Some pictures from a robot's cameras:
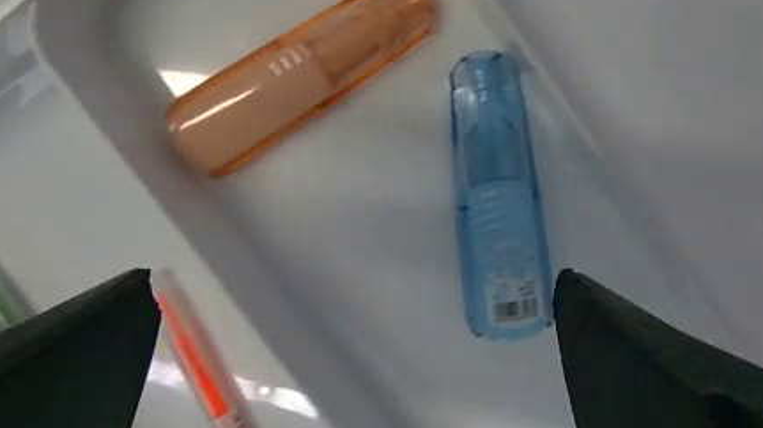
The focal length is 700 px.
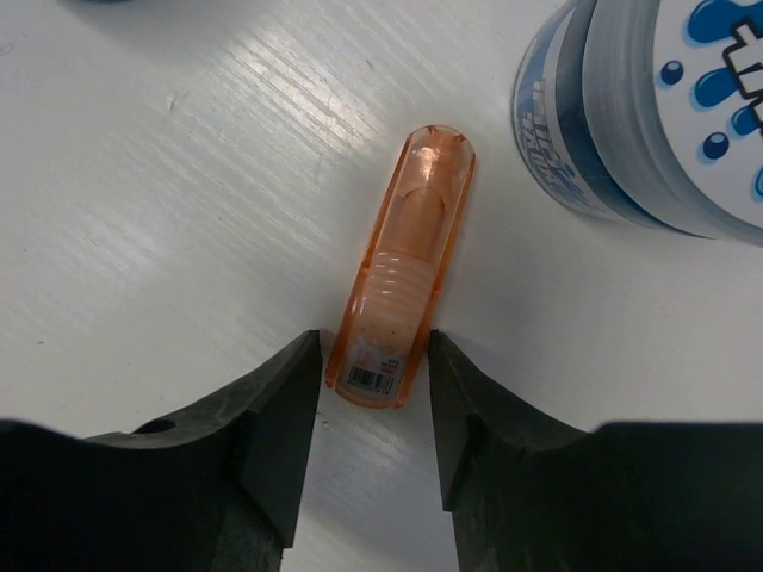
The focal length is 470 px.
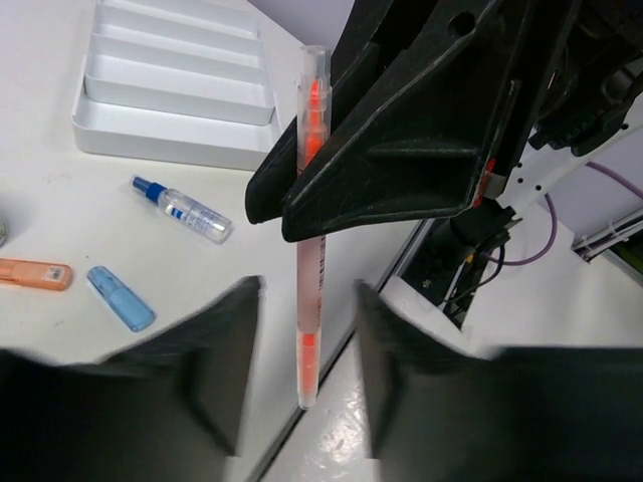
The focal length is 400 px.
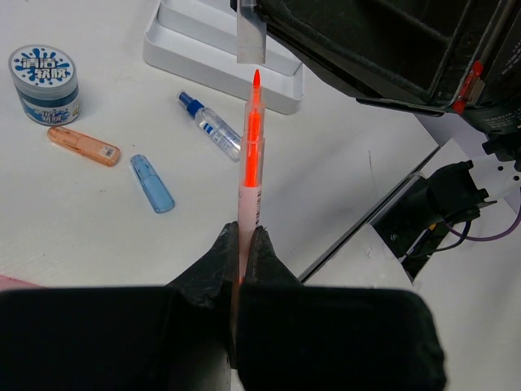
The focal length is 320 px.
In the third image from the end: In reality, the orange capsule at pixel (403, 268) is 1.0 inches wide.
